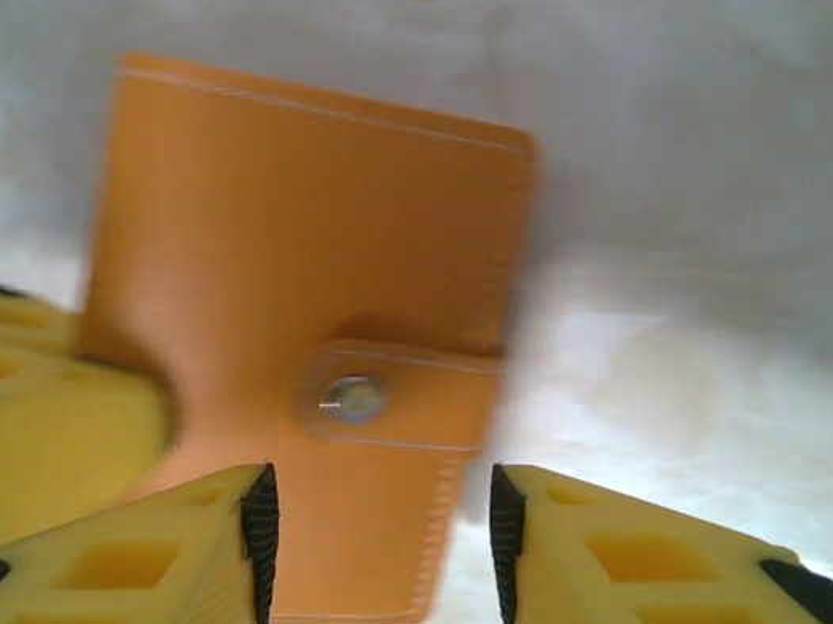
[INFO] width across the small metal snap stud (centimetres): 1.2
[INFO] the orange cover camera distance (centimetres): 10.9
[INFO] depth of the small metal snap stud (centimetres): 11.7
